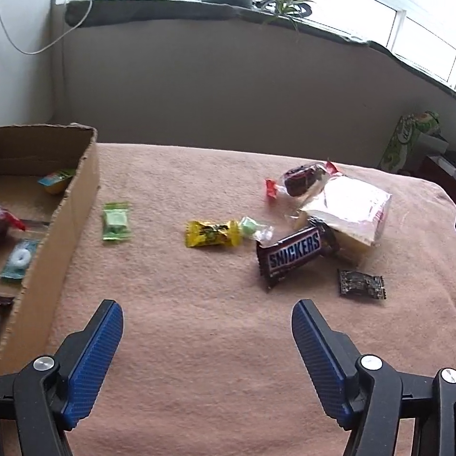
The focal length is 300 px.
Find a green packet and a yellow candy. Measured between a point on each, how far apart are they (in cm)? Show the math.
Green packet: at (115, 229), depth: about 25.5 cm
Yellow candy: at (201, 233), depth: about 26.3 cm
Gap across the image: about 7.6 cm
Depth gap = 26.3 - 25.5 = 0.8 cm
Straight-line distance = sqrt(gap across the image^2 + depth gap^2) = sqrt(7.6^2 + 0.8^2) = 7.6 cm
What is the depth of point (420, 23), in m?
1.127
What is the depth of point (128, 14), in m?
0.555
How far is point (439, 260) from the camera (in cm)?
29.3
